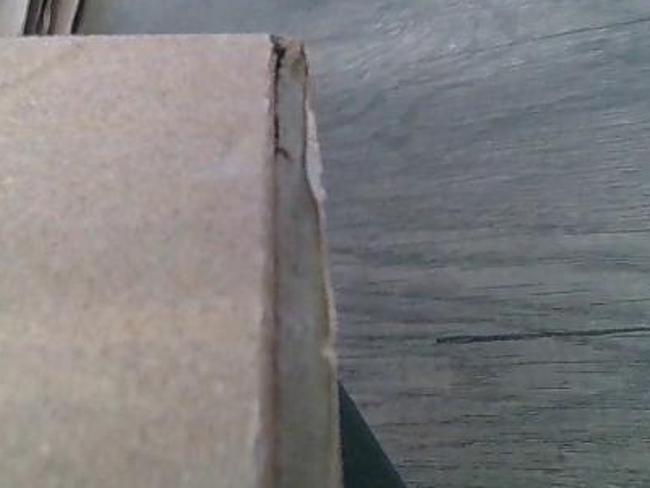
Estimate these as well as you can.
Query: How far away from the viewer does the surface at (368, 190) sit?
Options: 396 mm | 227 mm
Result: 227 mm
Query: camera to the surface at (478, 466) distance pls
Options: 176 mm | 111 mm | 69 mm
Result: 176 mm
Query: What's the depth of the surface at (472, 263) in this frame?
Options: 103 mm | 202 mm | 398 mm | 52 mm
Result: 202 mm
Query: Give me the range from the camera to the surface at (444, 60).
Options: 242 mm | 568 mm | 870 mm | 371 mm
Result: 242 mm
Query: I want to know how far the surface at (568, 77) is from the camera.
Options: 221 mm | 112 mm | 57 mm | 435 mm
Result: 221 mm
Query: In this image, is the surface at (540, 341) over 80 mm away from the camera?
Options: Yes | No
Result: Yes
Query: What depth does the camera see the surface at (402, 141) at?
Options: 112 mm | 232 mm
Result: 232 mm
